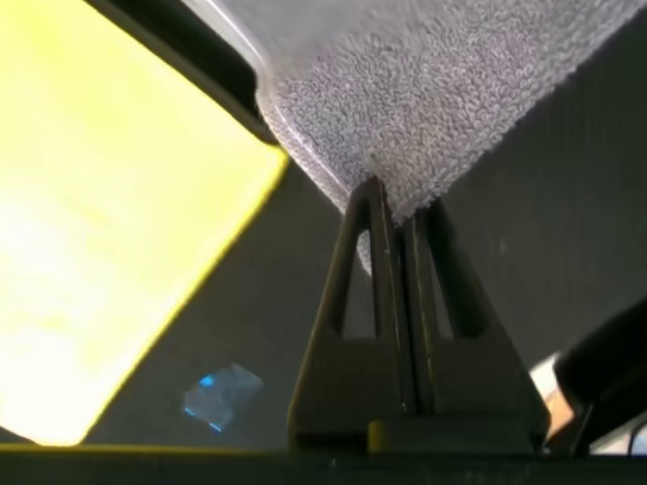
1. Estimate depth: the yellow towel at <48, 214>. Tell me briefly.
Roughly 23 cm.
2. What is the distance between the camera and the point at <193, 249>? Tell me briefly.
Depth: 23 cm.
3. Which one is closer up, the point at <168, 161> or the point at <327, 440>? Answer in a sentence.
The point at <327, 440> is closer to the camera.
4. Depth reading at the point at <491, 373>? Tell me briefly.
About 8 cm from the camera.
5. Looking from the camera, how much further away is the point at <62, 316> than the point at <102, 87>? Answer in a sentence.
The gap is 6 cm.
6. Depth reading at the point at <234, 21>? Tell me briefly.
17 cm, roughly.
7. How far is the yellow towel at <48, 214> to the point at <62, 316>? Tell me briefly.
Straight line: 6 cm.
